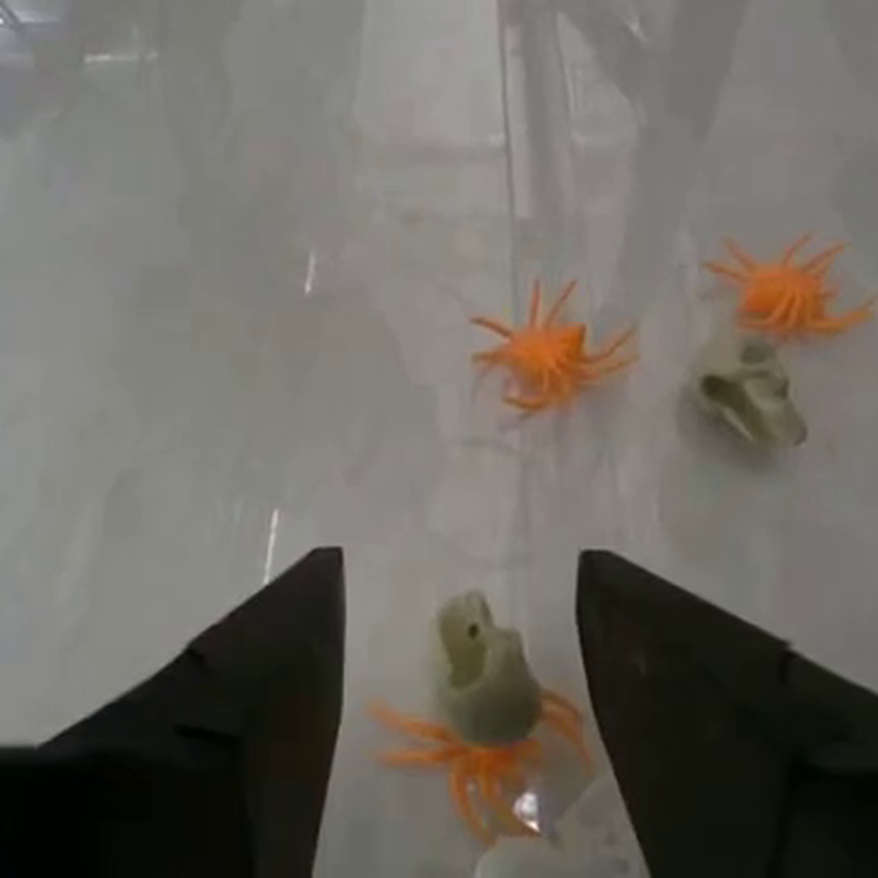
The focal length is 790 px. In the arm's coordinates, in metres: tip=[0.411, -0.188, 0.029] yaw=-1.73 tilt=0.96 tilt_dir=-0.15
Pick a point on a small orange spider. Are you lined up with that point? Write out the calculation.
Small orange spider: pixel (486, 767)
Going straight down, the gripper lands at: (456, 638)
Offset right in the image ≈ 0.004 m
Offset up in the image ≈ -0.018 m
Image right, in the arm's axes = (cos(yaw), sin(yaw)) = (cos(-1.73), sin(-1.73)) = (-0.159, -0.987)
Image up, in the arm's axes = (-sin(yaw), cos(yaw)) = (0.987, -0.159)
Move = offset right × image right + offset up × image up = 0.004 × (-0.159, -0.987) + (-0.018) × (0.987, -0.159) = (-0.018, -0.001) m
New position = tip + move = (0.411, -0.188) + (-0.018, -0.001) = (0.393, -0.189) m
Length of the move = √((-0.018)² + (-0.001)²) = 0.018 m
Lined up (within 0.02 m)? 0.018 < 0.02, so yes
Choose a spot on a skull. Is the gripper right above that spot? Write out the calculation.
Skull: pixel (740, 374)
Going straight down, the gripper lands at: (456, 638)
Offset right in the image ≈ 0.053 m
Offset up in the image ≈ 0.047 m
Image right, in the arm's axes = (cos(yaw), sin(yaw)) = (cos(-1.73), sin(-1.73)) = (-0.159, -0.987)
Image up, in the arm's axes = (-sin(yaw), cos(yaw)) = (0.987, -0.159)
Move = offset right × image right + offset up × image up = 0.053 × (-0.159, -0.987) + 0.047 × (0.987, -0.159) = (0.038, -0.060) m
New position = tip + move = (0.411, -0.188) + (0.038, -0.060) = (0.449, -0.248) m
Length of the move = √(0.038² + (-0.060)²) = 0.071 m
Lined up (within 0.02 m)? 0.071 ≥ 0.02, so no
